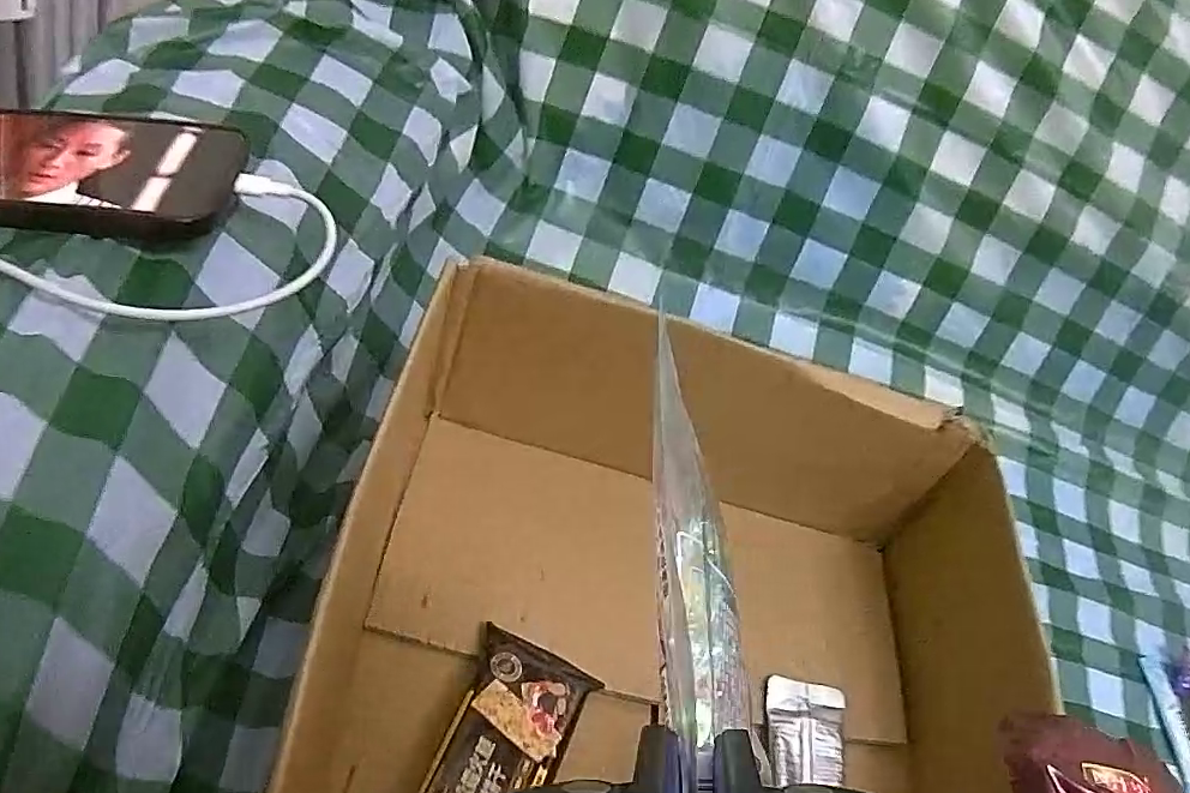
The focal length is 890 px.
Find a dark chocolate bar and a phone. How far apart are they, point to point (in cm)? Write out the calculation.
Dark chocolate bar: at (505, 750), depth ≈ 33.0 cm
Phone: at (67, 170), depth ≈ 25.6 cm
Difference across the image ≈ 27.7 cm
Depth difference = 33.0 - 25.6 = 7.4 cm
Straight-line distance = √(difference across the image² + depth difference²) = √(27.7² + 7.4²) = 28.7 cm
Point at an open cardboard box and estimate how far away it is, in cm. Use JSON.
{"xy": [944, 558], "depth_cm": 44.4}
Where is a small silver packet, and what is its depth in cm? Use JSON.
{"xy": [803, 746], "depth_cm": 39.4}
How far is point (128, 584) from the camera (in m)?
0.241
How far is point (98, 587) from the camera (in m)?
0.225
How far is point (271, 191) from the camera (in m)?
0.326
